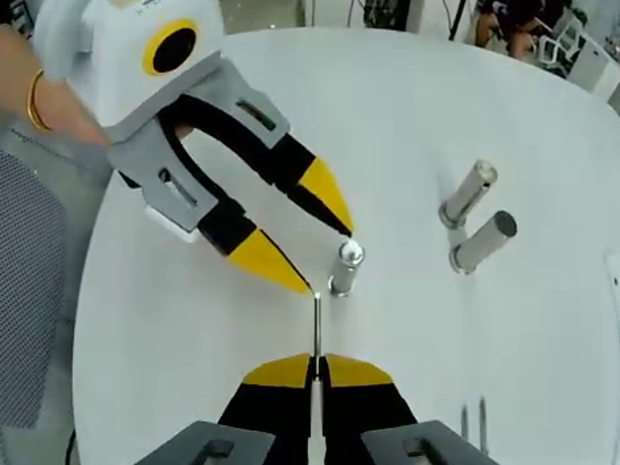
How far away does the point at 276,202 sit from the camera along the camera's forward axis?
8.84 inches

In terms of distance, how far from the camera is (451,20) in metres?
1.295

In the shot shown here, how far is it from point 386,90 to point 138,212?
30.1cm

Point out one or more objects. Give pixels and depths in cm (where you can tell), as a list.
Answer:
- cotter pin (315, 330)
- upright pin (345, 268): 14.3 cm

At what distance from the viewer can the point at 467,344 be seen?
0.171m

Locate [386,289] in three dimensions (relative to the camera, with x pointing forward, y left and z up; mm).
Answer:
(192, -55, -41)

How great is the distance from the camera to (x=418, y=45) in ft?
1.193

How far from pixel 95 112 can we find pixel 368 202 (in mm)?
198

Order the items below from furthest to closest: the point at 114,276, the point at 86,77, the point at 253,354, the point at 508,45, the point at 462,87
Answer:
1. the point at 508,45
2. the point at 462,87
3. the point at 114,276
4. the point at 253,354
5. the point at 86,77

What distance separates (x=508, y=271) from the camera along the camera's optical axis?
19.5cm

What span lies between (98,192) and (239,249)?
0.785 ft

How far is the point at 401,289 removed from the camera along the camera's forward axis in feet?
0.628

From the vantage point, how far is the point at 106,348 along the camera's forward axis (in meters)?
0.167

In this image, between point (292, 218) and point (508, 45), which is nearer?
point (292, 218)

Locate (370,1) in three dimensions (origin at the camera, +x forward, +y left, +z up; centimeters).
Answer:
(164.6, -50.2, 184.7)

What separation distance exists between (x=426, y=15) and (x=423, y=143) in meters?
1.886

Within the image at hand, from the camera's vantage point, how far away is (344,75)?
1.012ft

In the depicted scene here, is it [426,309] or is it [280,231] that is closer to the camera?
[426,309]
